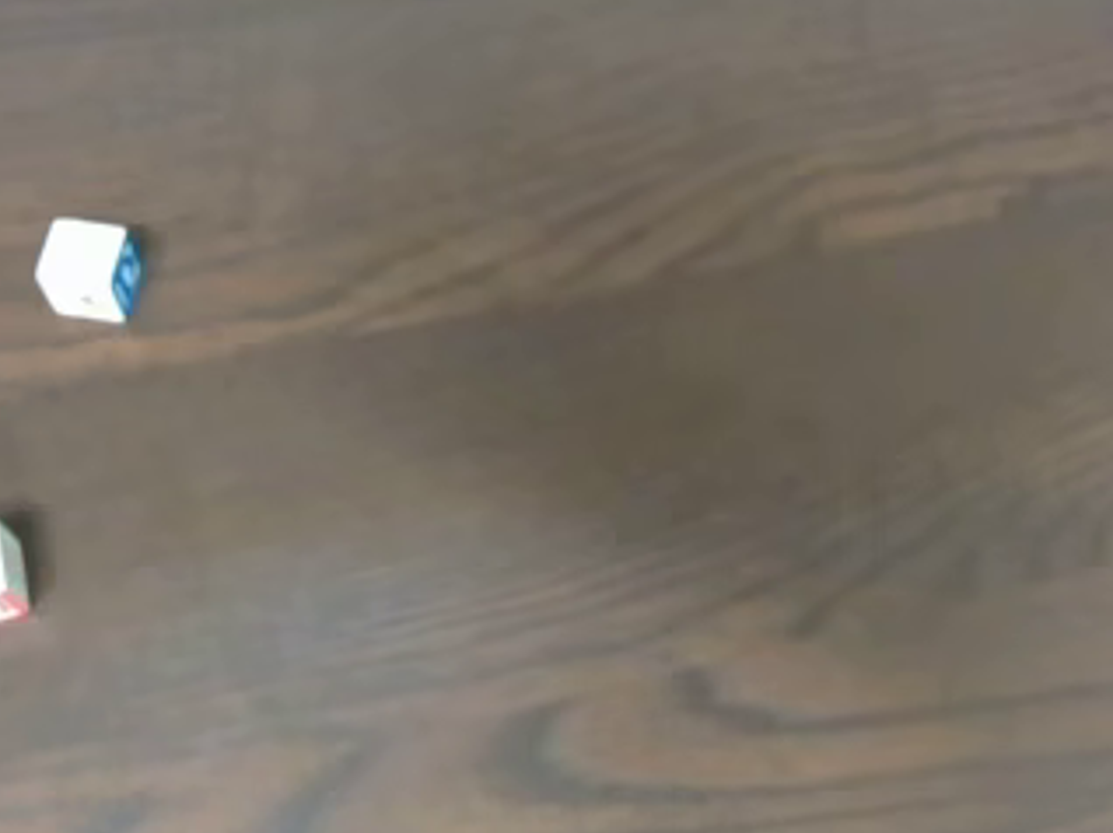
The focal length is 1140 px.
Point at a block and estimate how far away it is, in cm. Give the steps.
Location: (89, 260)
Endpoints: (82, 318), (97, 221)
Size in the image = √((97 - 82)² + (318 - 221)²) = 98 px
Actual size ≈ 4.1 cm
Distance from the camera = focal length · actual size / size in the image = 1140 · 4.1 / 98 = 47.7 cm
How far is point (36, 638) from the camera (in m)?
0.439
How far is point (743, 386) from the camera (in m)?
0.506
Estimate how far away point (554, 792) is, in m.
0.432
